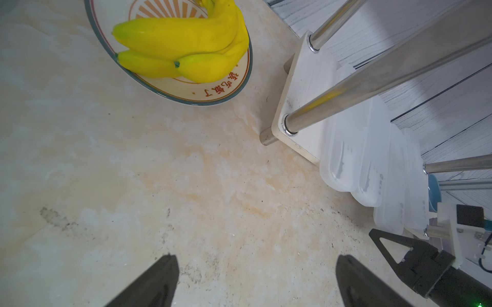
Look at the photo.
> Compute the left/right, up/down and forward/back components of the move to the round printed plate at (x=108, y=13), in the hand frame. Use metres. A rough figure will do. Return JSON. Use signs: + is right and down and forward.
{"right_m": -0.16, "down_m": -0.14, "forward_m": 0.18}
